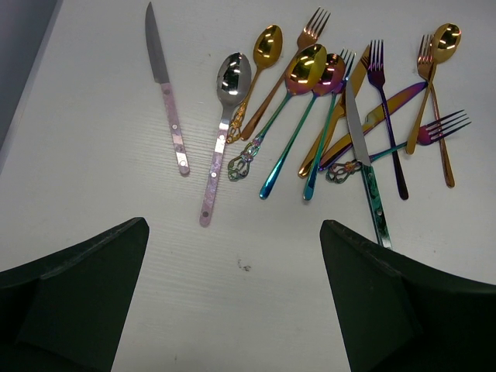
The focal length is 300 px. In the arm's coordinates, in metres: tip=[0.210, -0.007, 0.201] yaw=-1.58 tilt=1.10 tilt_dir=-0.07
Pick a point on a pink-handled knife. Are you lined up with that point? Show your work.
Pink-handled knife: at (157, 60)
Going straight down, the gripper lands at: (218, 243)
Error right in the image ≈ -0.081 m
Error up in the image ≈ 0.222 m
Image right, in the arm's axes = (cos(yaw), sin(yaw)) = (cos(-1.58), sin(-1.58)) = (-0.009, -1.000)
Image up, in the arm's axes = (-sin(yaw), cos(yaw)) = (1.000, -0.009)
Move = error right × image right + error up × image up = -0.081 × (-0.009, -1.000) + 0.222 × (1.000, -0.009) = (0.223, 0.079) m
Target = tip + move = (0.210, -0.007) + (0.223, 0.079) = (0.433, 0.072) m
Distance to move = √(0.223² + 0.079²) = 0.237 m
Lined up (within 0.02 m)? 0.237 ≥ 0.02, so no
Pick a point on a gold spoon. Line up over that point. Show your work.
Gold spoon: at (267, 48)
Going straight down, the gripper lands at: (218, 243)
Error right in the image ≈ 0.054 m
Error up in the image ≈ 0.240 m
Image right, in the arm's axes = (cos(yaw), sin(yaw)) = (cos(-1.58), sin(-1.58)) = (-0.009, -1.000)
Image up, in the arm's axes = (-sin(yaw), cos(yaw)) = (1.000, -0.009)
Move = error right × image right + error up × image up = 0.054 × (-0.009, -1.000) + 0.240 × (1.000, -0.009) = (0.240, -0.056) m
Target = tip + move = (0.210, -0.007) + (0.240, -0.056) = (0.450, -0.063) m
Distance to move = √(0.240² + (-0.056)²) = 0.246 m
Already lined up (within 0.02 m)? 0.246 ≥ 0.02, so no
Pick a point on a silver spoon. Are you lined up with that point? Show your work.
Silver spoon: at (235, 73)
Going straight down, the gripper lands at: (218, 243)
Error right in the image ≈ 0.013 m
Error up in the image ≈ 0.196 m
Image right, in the arm's axes = (cos(yaw), sin(yaw)) = (cos(-1.58), sin(-1.58)) = (-0.009, -1.000)
Image up, in the arm's axes = (-sin(yaw), cos(yaw)) = (1.000, -0.009)
Move = error right × image right + error up × image up = 0.013 × (-0.009, -1.000) + 0.196 × (1.000, -0.009) = (0.196, -0.015) m
Target = tip + move = (0.210, -0.007) + (0.196, -0.015) = (0.406, -0.022) m
Distance to move = √(0.196² + (-0.015)²) = 0.197 m
Lined up (within 0.02 m)? 0.197 ≥ 0.02, so no
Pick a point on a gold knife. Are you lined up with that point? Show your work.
Gold knife: at (359, 74)
Going straight down, the gripper lands at: (218, 243)
Error right in the image ≈ 0.181 m
Error up in the image ≈ 0.225 m
Image right, in the arm's axes = (cos(yaw), sin(yaw)) = (cos(-1.58), sin(-1.58)) = (-0.009, -1.000)
Image up, in the arm's axes = (-sin(yaw), cos(yaw)) = (1.000, -0.009)
Move = error right × image right + error up × image up = 0.181 × (-0.009, -1.000) + 0.225 × (1.000, -0.009) = (0.223, -0.183) m
Target = tip + move = (0.210, -0.007) + (0.223, -0.183) = (0.433, -0.190) m
Distance to move = √(0.223² + (-0.183)²) = 0.288 m
Lined up (within 0.02 m)? 0.288 ≥ 0.02, so no
